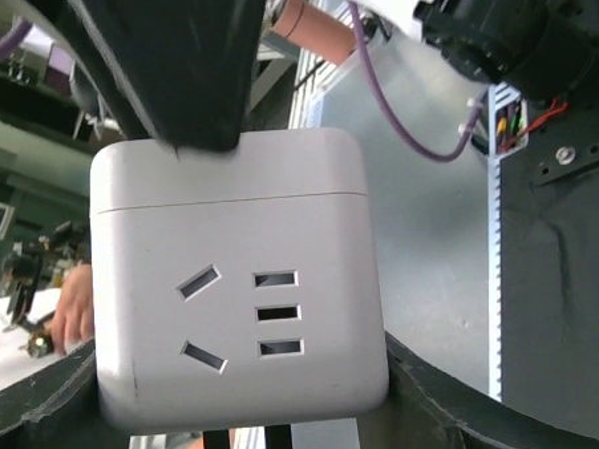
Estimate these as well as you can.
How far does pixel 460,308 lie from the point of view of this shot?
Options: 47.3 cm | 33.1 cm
47.3 cm
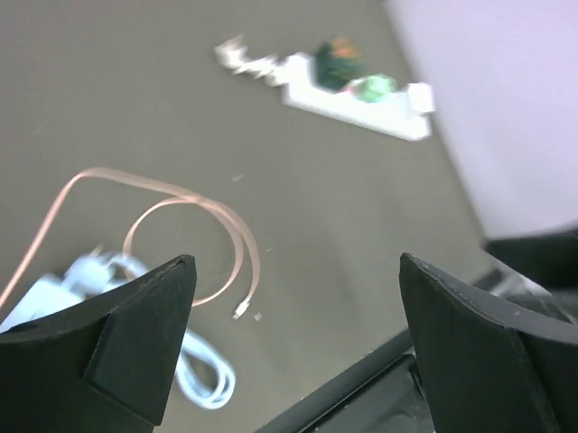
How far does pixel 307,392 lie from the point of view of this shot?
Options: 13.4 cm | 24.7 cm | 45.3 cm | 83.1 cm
45.3 cm
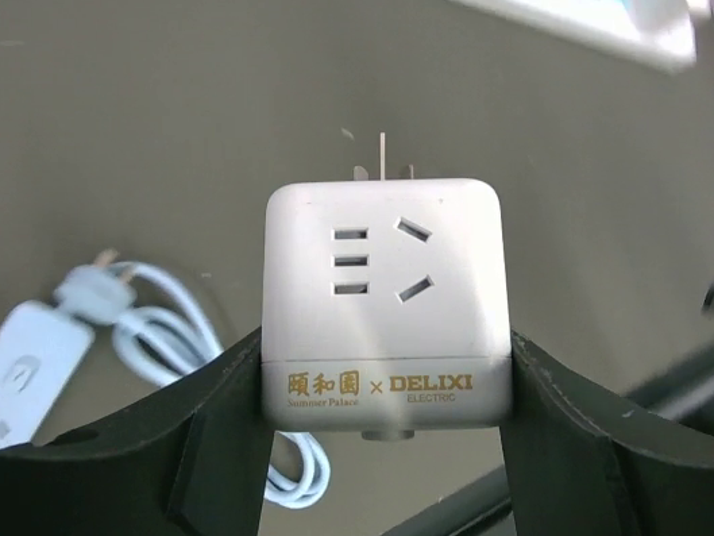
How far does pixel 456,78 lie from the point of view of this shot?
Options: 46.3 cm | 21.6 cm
46.3 cm
